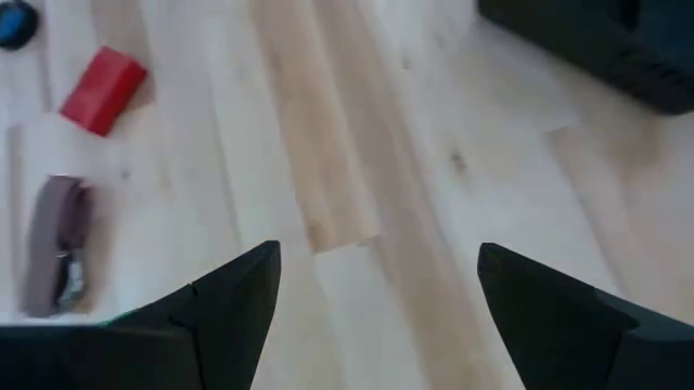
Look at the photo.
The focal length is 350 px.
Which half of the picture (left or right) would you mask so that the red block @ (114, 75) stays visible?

Right.

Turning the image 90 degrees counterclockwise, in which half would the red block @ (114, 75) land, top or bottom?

Bottom.

